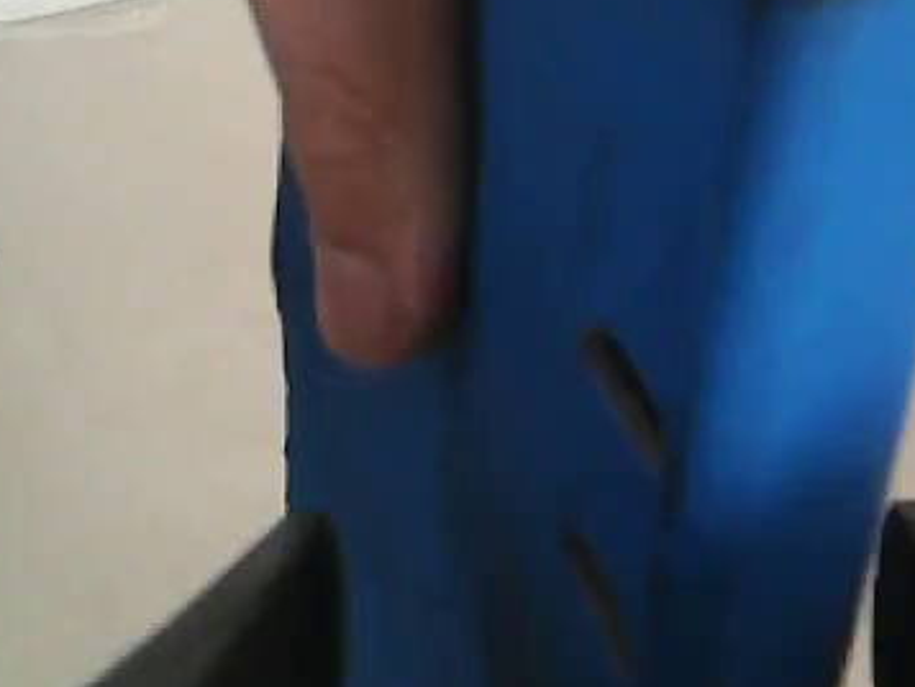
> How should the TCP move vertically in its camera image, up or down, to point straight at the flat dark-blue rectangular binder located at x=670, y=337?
up
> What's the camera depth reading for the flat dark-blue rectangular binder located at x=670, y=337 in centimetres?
8.1 cm
